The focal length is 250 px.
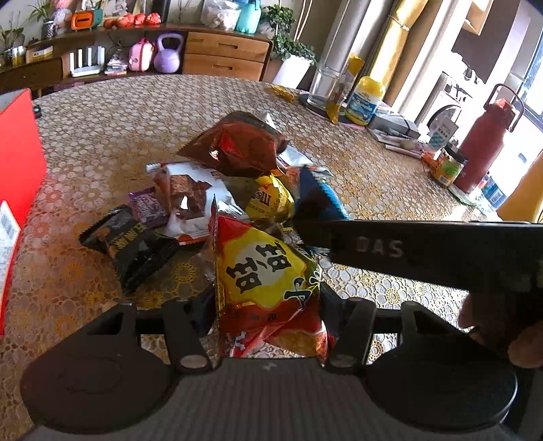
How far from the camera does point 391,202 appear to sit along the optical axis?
1.140 ft

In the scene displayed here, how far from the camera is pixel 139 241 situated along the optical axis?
0.165 meters

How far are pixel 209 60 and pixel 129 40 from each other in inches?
25.62

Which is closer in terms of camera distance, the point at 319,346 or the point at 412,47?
the point at 319,346

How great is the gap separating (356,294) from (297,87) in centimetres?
187.6

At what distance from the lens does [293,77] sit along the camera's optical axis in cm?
150.0

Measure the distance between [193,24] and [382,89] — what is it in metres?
1.500

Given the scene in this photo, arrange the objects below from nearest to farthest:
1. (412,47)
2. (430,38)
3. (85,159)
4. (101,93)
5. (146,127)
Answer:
(85,159) < (146,127) < (101,93) < (430,38) < (412,47)

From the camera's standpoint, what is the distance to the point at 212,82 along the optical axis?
1.570 feet

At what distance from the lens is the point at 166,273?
0.610ft

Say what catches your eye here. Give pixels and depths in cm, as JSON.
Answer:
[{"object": "red-and-yellow crinkly foil snack bag", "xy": [268, 281], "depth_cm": 12.3}]

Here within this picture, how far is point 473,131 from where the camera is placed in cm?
43.2

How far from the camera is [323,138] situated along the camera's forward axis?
0.420m

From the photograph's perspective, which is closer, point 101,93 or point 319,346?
point 319,346

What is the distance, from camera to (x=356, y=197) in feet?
1.078

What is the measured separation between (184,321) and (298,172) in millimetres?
215

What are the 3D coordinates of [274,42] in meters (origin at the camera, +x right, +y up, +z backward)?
(0.037, 1.144, -1.284)

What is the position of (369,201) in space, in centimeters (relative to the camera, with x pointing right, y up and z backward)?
(13.9, 3.4, -33.2)
